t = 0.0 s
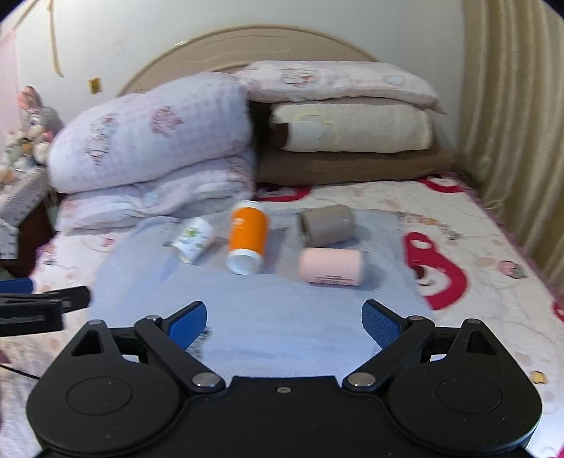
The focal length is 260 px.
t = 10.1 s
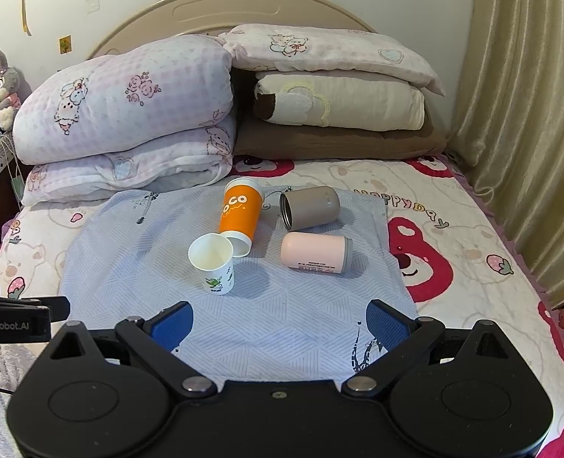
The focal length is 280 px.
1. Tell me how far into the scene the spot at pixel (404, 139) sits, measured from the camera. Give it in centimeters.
73.5
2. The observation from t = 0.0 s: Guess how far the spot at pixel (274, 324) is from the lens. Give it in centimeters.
39.3
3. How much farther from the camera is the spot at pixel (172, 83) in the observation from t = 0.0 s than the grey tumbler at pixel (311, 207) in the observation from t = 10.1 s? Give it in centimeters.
7.5
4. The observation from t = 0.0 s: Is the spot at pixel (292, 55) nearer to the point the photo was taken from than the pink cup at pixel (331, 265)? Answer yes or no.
No.
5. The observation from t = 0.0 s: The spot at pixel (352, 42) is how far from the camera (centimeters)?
83.2
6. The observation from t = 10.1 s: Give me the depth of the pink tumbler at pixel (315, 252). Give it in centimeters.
43.2
